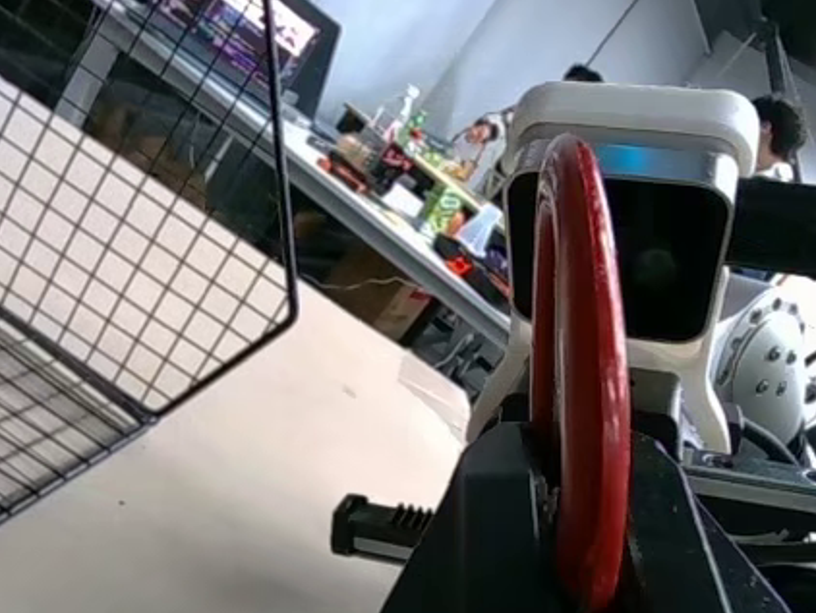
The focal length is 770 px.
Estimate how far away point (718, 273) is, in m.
0.141
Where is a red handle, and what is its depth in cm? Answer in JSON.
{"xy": [581, 370], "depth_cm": 6.3}
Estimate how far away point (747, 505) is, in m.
0.159
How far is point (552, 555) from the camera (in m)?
0.065
